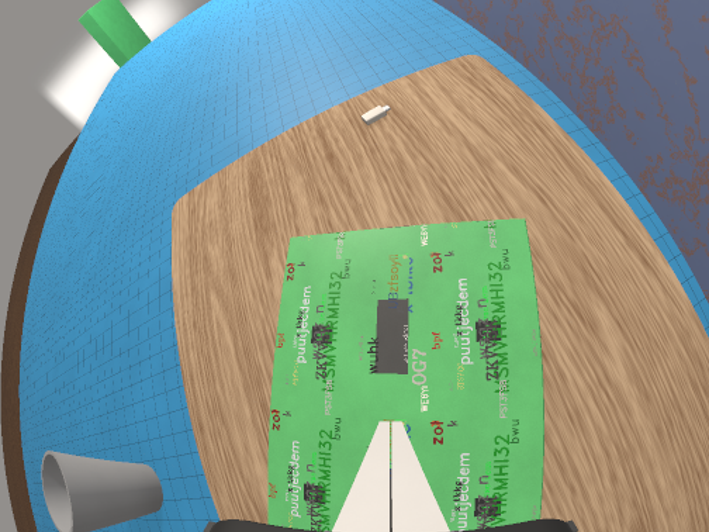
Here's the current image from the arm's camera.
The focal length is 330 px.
Q1. Assess if the plug at (374, 114) is at a larger distance from the camera than the box at (412, 362). True or false?
A1. True

Q2. Assess if the surface at (500, 522) is at a larger distance from the camera than the surface at (217, 505). True or false?
A2. False

Q3. Assess if the surface at (118, 216) is at a larger distance from the camera than the cup at (101, 487). True or false?
A3. True

Q4. Assess if the surface at (215, 404) is at a larger distance from the camera than the surface at (611, 252). True or false?
A4. True

Q5. From the plug at (374, 114), how far is the box at (412, 362)? I need it in centimetres. Number only.
A5. 24.4

